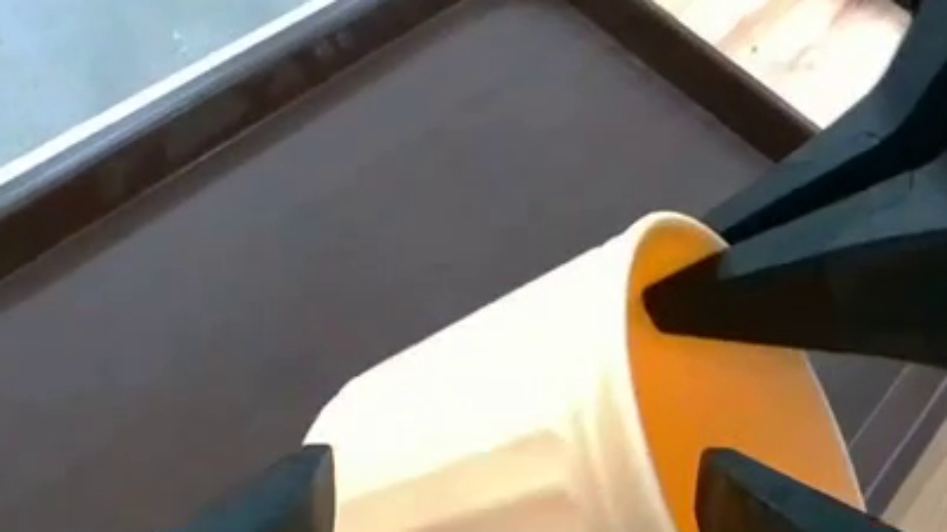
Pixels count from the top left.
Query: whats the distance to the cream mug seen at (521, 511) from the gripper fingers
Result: Around 0.4 cm, I'd say.
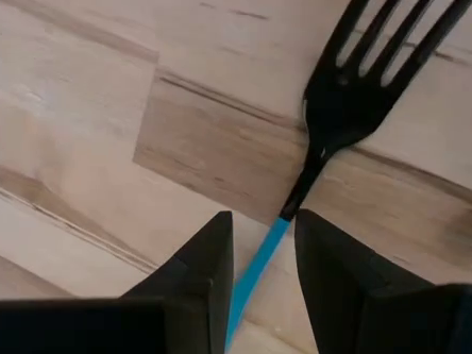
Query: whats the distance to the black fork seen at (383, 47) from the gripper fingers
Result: Around 6.3 cm, I'd say.
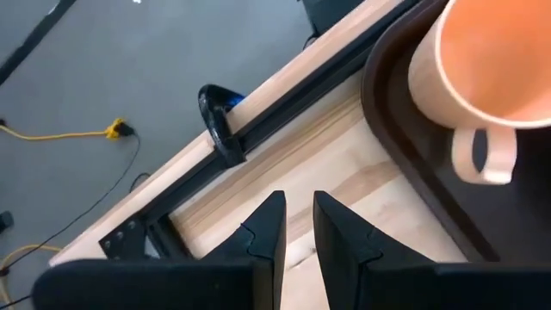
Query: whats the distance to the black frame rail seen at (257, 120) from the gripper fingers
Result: Around 15.6 cm, I'd say.
